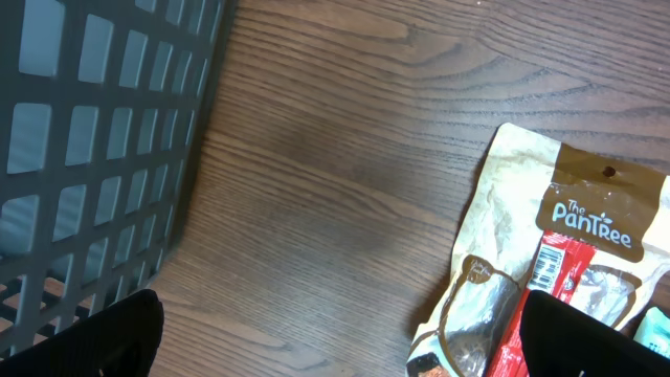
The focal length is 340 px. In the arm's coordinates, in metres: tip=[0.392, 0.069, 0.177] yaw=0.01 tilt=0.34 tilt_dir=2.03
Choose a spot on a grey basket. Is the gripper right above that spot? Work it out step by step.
Grey basket: pixel (108, 61)
Where the gripper would land: (370, 198)
Offset right in the picture ≈ -0.101 m
Offset up in the picture ≈ 0.078 m
Picture right, in the arm's axes = (cos(yaw), sin(yaw)) = (cos(0.01), sin(0.01)) = (1.000, 0.010)
Picture up, in the arm's axes = (-sin(yaw), cos(yaw)) = (-0.010, 1.000)
Move = offset right · picture right + offset up · picture up = -0.101 · (1.000, 0.010) + 0.078 · (-0.010, 1.000) = (-0.102, 0.077) m
Goal = tip + move = (0.392, 0.069) + (-0.102, 0.077) = (0.290, 0.146) m
Distance to move = √((-0.102)² + 0.077²) = 0.128 m
Lined up (within 0.02 m)? 0.128 ≥ 0.02, so no
